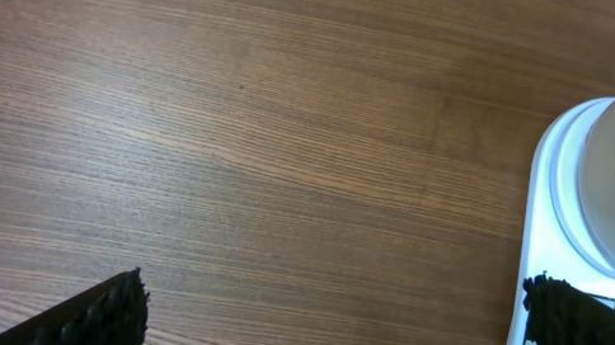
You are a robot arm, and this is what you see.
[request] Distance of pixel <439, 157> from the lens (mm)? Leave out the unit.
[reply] 321
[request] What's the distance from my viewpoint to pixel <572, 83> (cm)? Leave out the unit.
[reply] 33.5
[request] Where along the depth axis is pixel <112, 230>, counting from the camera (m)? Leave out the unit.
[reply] 0.306
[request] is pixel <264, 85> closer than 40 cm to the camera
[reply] Yes.
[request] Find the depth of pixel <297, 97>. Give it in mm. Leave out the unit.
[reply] 324
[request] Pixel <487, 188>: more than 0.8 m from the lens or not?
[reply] No.
